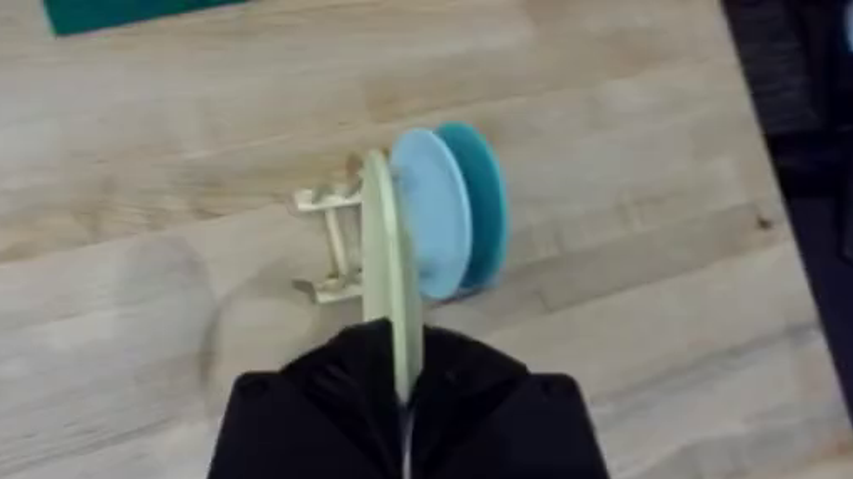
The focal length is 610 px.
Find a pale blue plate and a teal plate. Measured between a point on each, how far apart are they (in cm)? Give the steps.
Pale blue plate: at (434, 213), depth ≈ 41.0 cm
Teal plate: at (480, 188), depth ≈ 39.1 cm
Difference across the image ≈ 3.1 cm
Depth difference = 41.0 − 39.1 = 1.9 cm
Straight-line distance = √(difference across the image² + depth difference²) = √(3.1² + 1.9²) = 3.6 cm
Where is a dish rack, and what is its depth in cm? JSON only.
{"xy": [337, 238], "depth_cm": 45.9}
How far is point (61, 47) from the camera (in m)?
0.432
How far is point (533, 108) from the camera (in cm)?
52.3
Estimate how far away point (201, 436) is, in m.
0.427
